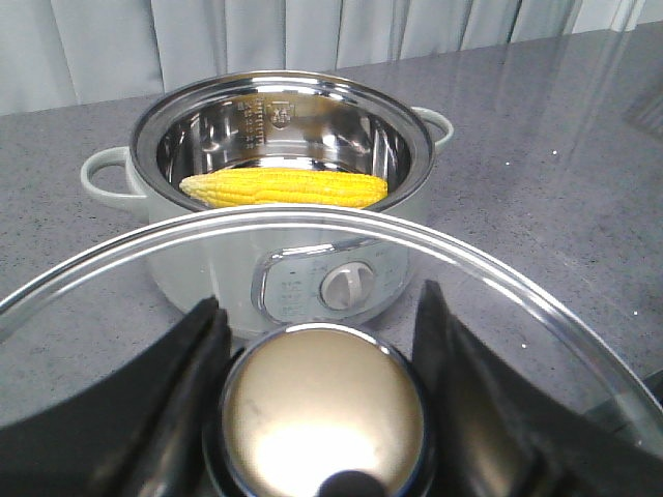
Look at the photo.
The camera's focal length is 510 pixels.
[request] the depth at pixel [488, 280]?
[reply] 0.174 metres
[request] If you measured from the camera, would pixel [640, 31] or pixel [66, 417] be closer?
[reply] pixel [66, 417]
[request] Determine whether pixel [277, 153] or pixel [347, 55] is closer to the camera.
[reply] pixel [277, 153]
